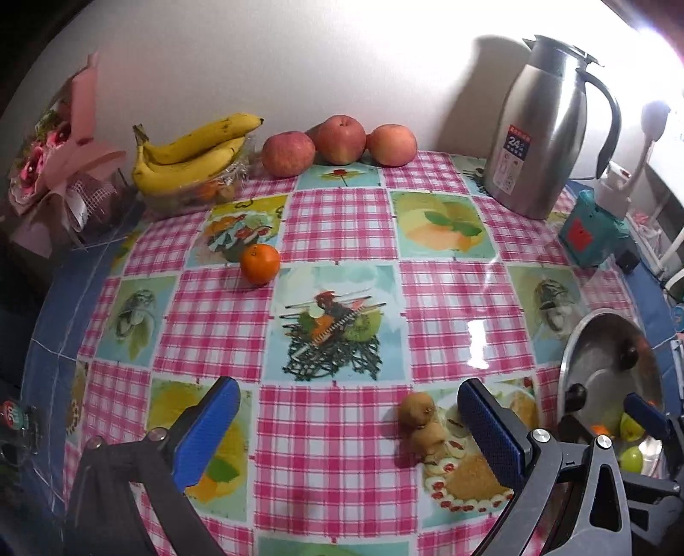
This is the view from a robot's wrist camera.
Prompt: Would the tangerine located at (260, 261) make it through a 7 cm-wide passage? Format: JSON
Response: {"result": true}

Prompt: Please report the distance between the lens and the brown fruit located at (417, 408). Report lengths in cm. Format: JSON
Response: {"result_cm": 16.6}

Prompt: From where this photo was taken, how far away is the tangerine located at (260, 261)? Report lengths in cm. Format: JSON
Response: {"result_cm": 23.0}

